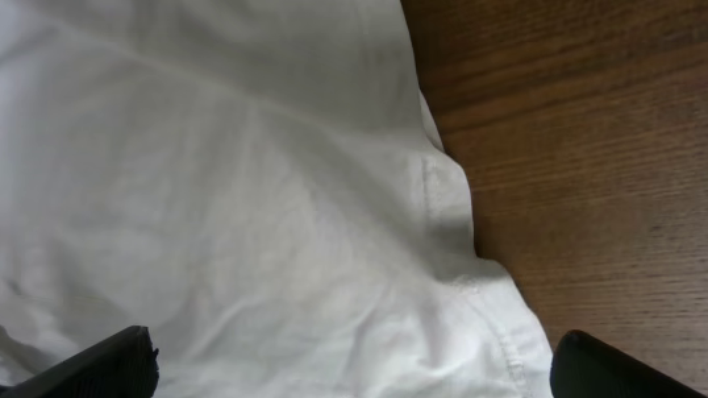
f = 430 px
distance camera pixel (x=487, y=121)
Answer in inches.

About 7.0 inches.

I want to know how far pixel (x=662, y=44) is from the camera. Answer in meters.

About 0.149 meters.

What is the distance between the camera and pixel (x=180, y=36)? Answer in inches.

About 9.0 inches.

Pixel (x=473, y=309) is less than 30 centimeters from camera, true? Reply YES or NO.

YES.

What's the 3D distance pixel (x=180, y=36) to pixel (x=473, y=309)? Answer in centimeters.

About 20.1 centimeters.

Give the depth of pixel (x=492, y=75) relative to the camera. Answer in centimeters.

About 17.3 centimeters.

